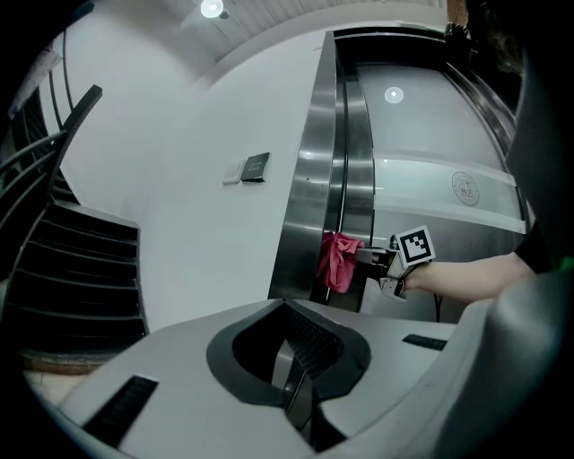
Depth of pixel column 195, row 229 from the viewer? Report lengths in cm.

45.7 cm

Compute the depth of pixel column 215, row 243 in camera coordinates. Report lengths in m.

0.383 m

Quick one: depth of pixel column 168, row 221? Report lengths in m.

0.630 m

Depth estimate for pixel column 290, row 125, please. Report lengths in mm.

365 mm

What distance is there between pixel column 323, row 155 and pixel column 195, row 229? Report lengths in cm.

49.5 cm

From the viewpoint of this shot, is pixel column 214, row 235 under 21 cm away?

no

